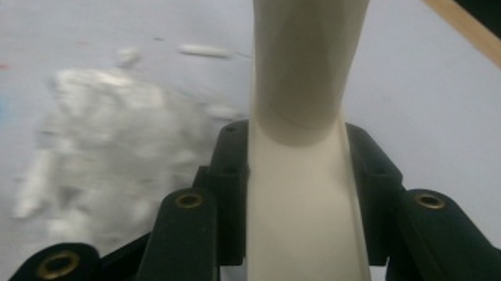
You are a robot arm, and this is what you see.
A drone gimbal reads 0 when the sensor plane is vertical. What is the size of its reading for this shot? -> 55 degrees.
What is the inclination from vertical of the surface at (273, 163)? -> 73 degrees.
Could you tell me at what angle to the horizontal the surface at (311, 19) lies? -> 83 degrees.
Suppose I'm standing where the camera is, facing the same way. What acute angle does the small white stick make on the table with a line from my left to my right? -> 3 degrees.
